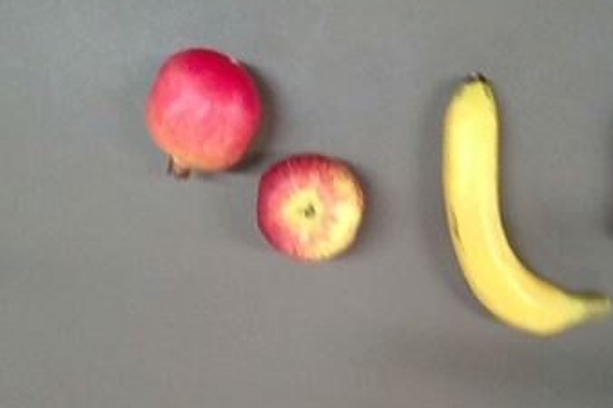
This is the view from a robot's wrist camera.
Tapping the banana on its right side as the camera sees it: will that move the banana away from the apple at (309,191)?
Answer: no
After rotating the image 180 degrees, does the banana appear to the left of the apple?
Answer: yes
